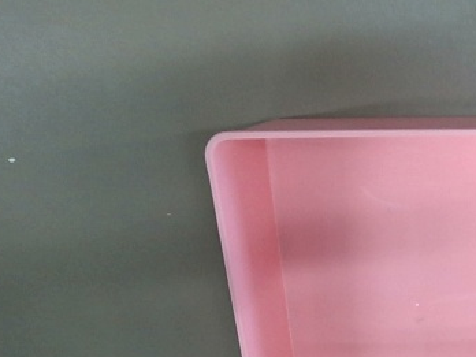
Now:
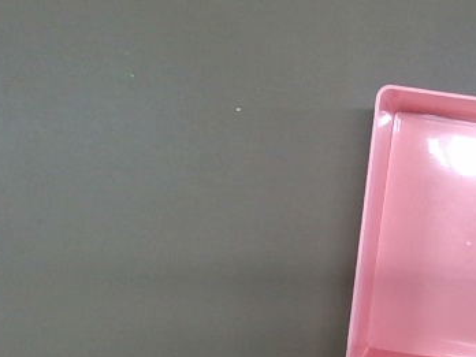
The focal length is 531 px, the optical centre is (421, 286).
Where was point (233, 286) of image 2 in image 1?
out of view
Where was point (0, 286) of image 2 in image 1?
out of view
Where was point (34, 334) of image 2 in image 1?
out of view
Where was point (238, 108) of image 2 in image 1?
[11, 162]
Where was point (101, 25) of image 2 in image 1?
out of view
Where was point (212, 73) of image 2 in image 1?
out of view
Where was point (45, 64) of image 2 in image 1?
out of view
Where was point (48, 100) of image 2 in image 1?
out of view
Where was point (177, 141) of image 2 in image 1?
out of view
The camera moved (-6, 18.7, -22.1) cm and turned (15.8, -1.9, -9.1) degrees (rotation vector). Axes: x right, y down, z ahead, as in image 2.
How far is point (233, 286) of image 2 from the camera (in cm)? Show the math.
In image 1: out of view, so can't triangulate
Depth ~ 68.1 cm
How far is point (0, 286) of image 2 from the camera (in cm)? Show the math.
In image 1: out of view, so can't triangulate
Depth ~ 69.6 cm
